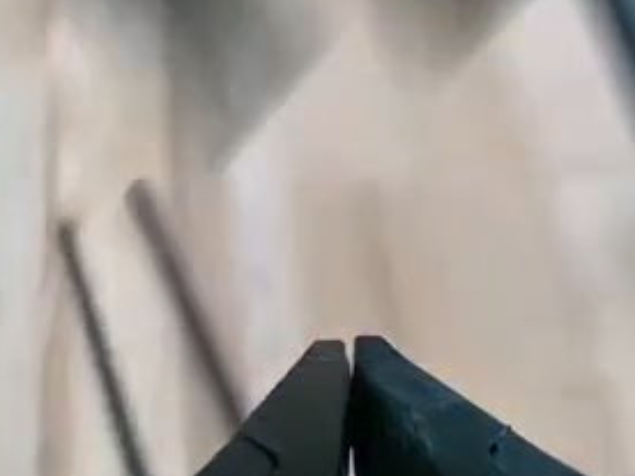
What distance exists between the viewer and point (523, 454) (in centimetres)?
7.0

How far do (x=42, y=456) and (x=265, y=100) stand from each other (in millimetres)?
158

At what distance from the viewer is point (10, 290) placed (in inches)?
10.39

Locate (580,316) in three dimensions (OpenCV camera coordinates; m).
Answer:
(0.089, 0.027, 0.259)

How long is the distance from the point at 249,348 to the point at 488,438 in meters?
0.186

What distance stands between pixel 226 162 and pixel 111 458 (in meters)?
0.117

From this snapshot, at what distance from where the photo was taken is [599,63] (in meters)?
0.309

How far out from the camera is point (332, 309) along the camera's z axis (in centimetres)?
26.1

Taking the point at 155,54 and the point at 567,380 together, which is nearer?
the point at 567,380

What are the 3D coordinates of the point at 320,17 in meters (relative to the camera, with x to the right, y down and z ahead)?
(0.001, -0.096, 0.323)

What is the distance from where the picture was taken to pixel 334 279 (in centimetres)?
26.6

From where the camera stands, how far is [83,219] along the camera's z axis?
0.277m

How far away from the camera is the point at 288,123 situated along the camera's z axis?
0.297 metres

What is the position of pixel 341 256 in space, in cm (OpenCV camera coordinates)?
(0.8, 0.7, 27.0)

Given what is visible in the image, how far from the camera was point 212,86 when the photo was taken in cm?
30.6

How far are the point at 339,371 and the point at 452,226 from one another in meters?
0.189

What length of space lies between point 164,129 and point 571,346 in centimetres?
17.2

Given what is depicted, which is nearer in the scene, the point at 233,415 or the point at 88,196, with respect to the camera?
the point at 233,415

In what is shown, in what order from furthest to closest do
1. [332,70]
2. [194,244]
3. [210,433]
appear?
[332,70] → [194,244] → [210,433]

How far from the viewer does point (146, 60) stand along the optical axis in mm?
312

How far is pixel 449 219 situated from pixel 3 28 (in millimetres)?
211

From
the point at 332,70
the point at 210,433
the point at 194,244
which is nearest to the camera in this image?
the point at 210,433

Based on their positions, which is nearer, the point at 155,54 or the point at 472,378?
the point at 472,378
